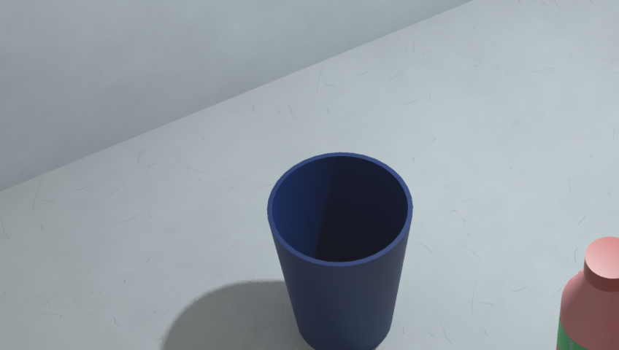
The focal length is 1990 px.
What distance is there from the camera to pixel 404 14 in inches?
56.78

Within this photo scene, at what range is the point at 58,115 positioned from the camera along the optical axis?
1.34 meters

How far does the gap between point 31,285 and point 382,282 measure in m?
0.25

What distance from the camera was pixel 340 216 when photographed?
4.148ft

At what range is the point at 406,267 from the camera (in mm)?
1314

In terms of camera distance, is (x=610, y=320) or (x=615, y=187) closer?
(x=610, y=320)

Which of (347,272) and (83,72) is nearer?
(347,272)

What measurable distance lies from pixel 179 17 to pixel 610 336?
0.37 meters

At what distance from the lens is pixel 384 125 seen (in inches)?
54.87

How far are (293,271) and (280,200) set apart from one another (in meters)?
0.05

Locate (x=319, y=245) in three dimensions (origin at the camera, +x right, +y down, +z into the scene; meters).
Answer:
(0.006, 0.045, 1.277)

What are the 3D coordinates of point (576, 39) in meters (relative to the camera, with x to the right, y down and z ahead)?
(0.192, -0.098, 1.439)

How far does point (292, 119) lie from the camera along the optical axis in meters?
1.40

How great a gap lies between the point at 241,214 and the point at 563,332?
269mm

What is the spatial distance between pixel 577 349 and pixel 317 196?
0.19 m

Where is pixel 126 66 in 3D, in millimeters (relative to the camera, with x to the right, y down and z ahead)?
(-123, -73, 1341)

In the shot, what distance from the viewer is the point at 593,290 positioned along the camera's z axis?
114.2 cm

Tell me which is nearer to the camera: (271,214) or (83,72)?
(271,214)

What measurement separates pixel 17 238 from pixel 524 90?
1.210 feet

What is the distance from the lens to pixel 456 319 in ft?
4.22

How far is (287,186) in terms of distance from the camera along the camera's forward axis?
122.3 centimetres
